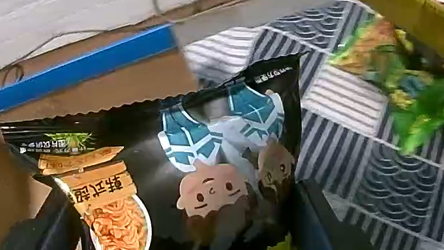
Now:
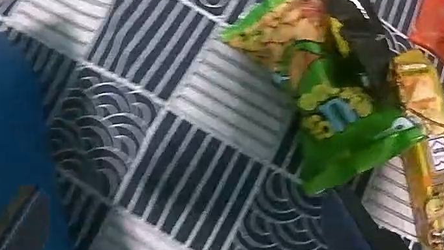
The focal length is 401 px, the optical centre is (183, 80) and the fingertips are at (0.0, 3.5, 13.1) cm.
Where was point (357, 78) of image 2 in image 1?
[420, 62]
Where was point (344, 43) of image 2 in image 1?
[409, 43]
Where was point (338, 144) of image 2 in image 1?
[416, 110]
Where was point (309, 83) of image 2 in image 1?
[391, 69]
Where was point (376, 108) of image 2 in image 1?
[436, 80]
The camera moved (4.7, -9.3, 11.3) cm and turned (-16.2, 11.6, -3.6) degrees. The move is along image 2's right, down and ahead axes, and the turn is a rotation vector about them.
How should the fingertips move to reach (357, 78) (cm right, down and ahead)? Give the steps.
Match in image 1: (420, 62)
Lens distortion: large, but it has little effect on this depth
Corrected for the turn = (420, 62) rotated by (16.2, -11.6, 3.6) degrees = (333, -37)
Shift in y = -37 − 78 = -115 px
Pixels from centre = -37 − 80 = -117 px
Depth = (focal length × move down − pixels from centre × move ahead) ÷ shift = (401 × (-9.3) − (-117) × 11.3) ÷ (-115) = (-3729.3 − (-1322.1)) ÷ (-115) = -2407.2 ÷ (-115) = 20.9 cm
Right of the camera ≈ 9.8 cm
Down from the camera ≈ -0.1 cm
Offset = (right, down, depth) − fingertips = (9.8, -0.1, 20.9) − (0.0, 3.5, 13.1) = (9.8, -3.6, 7.8) cm
Between the fingers? no
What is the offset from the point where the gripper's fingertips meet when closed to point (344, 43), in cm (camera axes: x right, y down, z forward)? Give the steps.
Match in image 1: (409, 43)
Lens distortion: large, but it has little effect on this depth
Corrected for the turn = (409, 43) rotated by (16.2, -11.6, 3.6) degrees = (327, -57)
Shift in y = -57 − 43 = -100 px
Pixels from centre = -57 − 80 = -137 px
Depth = (focal length × move down − pixels from centre × move ahead) ÷ shift = (401 × (-9.3) − (-137) × 11.3) ÷ (-100) = (-3729.3 − (-1548.1)) ÷ (-100) = -2181.2 ÷ (-100) = 21.8 cm
Right of the camera ≈ 9.3 cm
Down from the camera ≈ -2.1 cm
Offset = (right, down, depth) − fingertips = (9.3, -2.1, 21.8) − (0.0, 3.5, 13.1) = (9.3, -5.6, 8.7) cm
Between the fingers? no
